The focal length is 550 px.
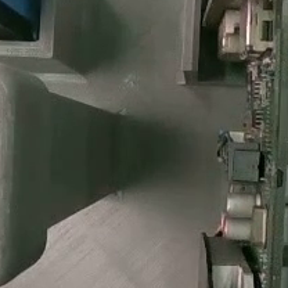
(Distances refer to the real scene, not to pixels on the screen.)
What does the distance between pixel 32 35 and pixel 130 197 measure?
0.229ft

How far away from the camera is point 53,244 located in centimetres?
21.2

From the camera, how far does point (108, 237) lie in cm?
21.0

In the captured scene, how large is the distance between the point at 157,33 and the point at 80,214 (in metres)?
0.074

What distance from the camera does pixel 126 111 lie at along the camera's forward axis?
209 millimetres

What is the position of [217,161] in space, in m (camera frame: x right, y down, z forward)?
(0.028, 0.007, 0.205)

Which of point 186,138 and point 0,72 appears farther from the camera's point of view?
point 186,138

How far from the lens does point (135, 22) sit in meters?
0.208

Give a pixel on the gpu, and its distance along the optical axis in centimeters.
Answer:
(251,150), 13.2 centimeters

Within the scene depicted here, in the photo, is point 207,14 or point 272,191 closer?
point 272,191

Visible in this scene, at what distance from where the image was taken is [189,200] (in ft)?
0.677

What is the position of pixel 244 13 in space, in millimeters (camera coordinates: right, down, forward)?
(24, -31, 127)

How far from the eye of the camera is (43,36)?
171mm

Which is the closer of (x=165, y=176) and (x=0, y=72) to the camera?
(x=0, y=72)

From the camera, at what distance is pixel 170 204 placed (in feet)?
0.680

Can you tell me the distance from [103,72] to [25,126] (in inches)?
5.45

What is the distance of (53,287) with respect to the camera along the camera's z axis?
0.696 feet

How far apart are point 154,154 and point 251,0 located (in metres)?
0.095
